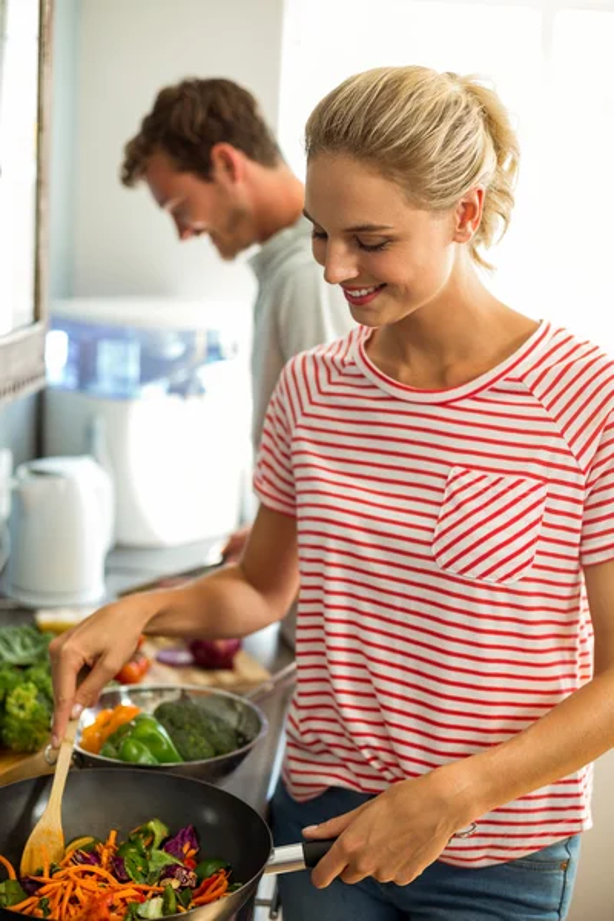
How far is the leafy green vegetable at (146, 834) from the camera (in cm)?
122.9
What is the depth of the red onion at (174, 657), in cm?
194.5
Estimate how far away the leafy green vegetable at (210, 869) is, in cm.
119.2
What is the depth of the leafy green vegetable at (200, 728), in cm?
150.0
